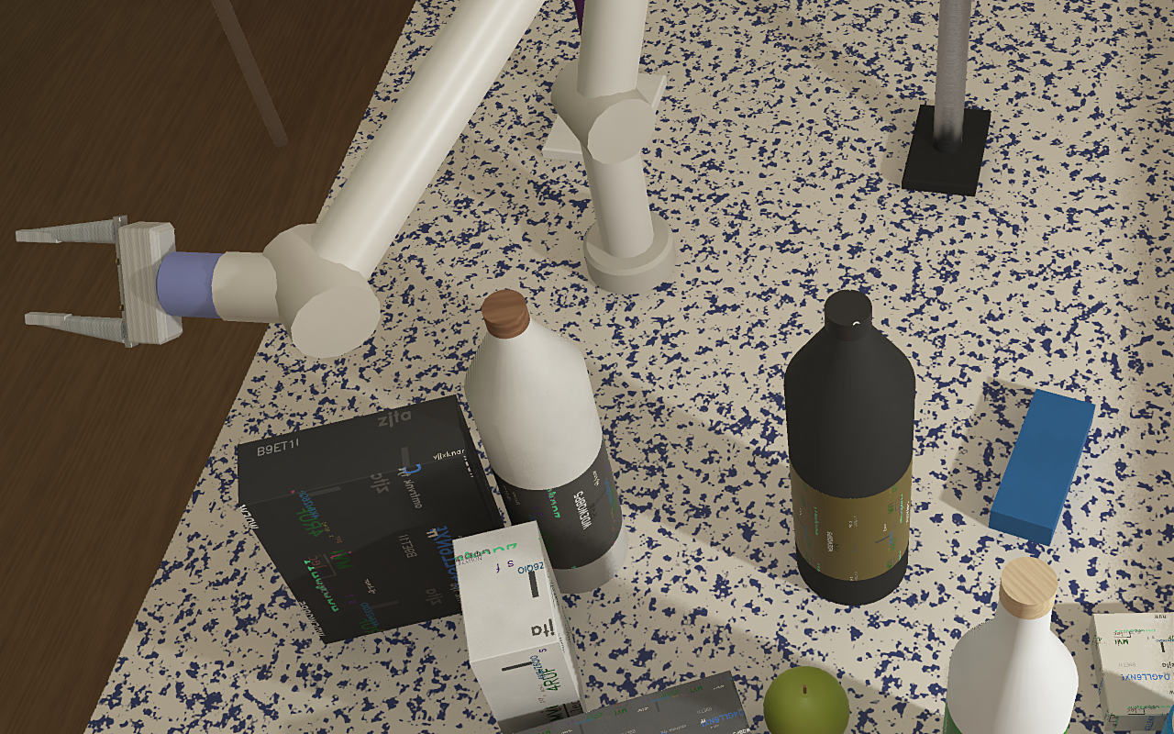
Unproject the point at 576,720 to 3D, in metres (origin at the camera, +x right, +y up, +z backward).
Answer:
(-0.007, -0.251, -1.034)

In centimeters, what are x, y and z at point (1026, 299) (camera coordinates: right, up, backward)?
(39.2, 6.0, -129.6)

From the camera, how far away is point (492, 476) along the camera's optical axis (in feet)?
4.15

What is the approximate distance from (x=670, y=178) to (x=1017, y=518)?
0.51m

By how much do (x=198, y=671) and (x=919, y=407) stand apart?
0.64 meters

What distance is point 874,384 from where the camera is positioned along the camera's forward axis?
0.94 m

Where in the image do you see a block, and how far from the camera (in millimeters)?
(1042,467), 1159 millimeters

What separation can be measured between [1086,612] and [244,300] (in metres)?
0.67

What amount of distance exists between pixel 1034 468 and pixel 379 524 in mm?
518

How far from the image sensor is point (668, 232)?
4.475ft

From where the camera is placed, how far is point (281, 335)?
140.5 cm

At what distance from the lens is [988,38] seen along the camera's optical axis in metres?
1.51

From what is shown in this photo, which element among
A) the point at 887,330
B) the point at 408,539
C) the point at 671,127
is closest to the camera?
the point at 408,539

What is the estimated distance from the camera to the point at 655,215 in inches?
54.34

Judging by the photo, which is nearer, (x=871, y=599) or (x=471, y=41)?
(x=471, y=41)

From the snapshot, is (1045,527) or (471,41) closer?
(471,41)

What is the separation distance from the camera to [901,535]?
1085 mm

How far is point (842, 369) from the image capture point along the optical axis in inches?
36.97
